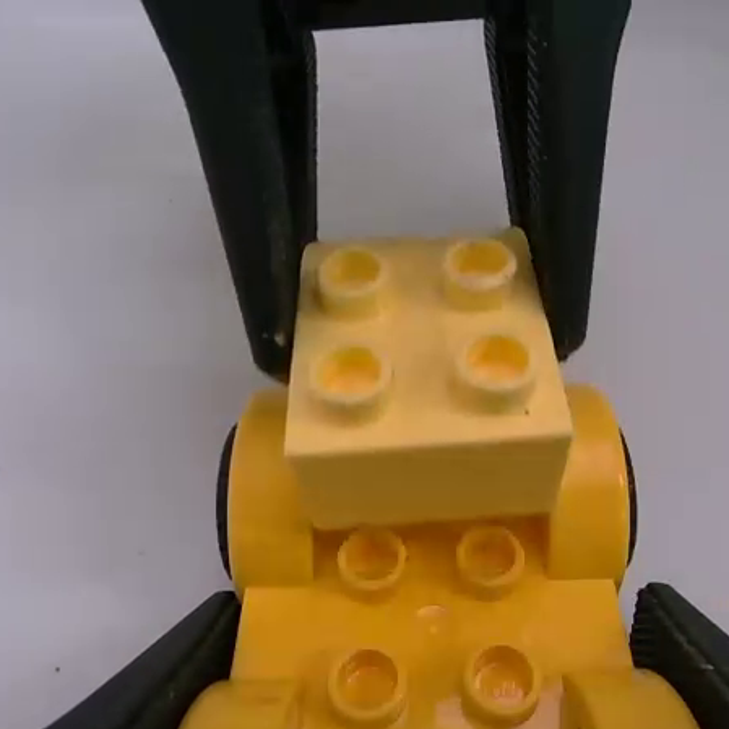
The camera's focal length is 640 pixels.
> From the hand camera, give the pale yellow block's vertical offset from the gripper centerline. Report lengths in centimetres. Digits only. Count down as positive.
-4.4
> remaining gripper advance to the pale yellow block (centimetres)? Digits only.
0.6
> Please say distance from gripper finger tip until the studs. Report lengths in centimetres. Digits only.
1.7
